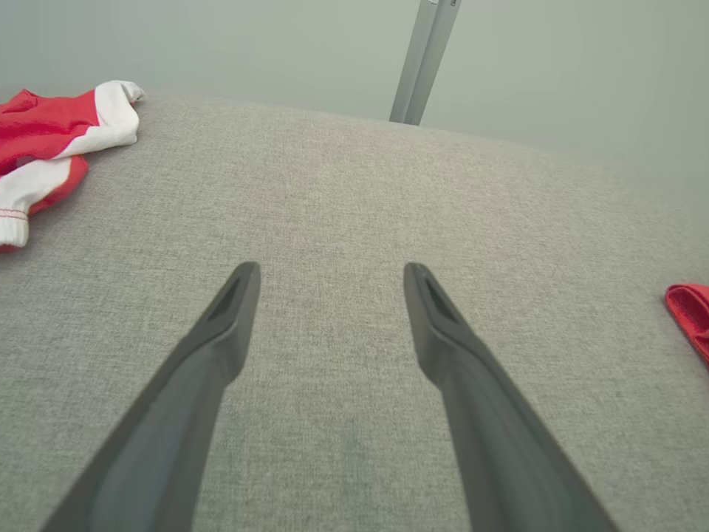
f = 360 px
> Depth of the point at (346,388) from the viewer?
Around 16.0 centimeters.
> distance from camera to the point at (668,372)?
Around 20.8 centimeters.
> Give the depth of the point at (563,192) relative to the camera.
Around 34.1 centimeters.
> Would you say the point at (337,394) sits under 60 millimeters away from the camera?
No.
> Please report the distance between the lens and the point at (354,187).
Around 26.9 centimeters.
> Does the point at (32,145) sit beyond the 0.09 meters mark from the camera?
Yes.
